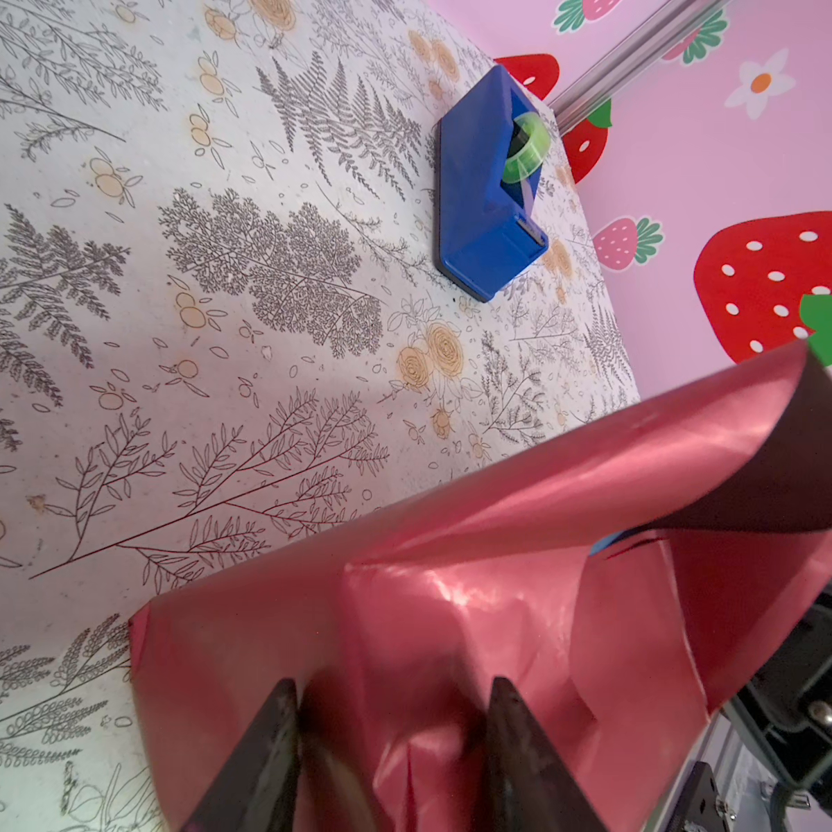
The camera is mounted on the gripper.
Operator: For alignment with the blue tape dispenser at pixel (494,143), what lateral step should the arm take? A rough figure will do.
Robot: 8 cm right
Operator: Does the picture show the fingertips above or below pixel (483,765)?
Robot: Above
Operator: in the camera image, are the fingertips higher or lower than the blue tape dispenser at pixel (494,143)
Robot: Lower
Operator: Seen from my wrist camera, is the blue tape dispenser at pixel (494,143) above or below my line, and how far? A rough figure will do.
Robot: 12 cm up
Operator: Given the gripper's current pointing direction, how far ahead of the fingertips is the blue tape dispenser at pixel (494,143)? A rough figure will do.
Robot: Approx. 33 cm
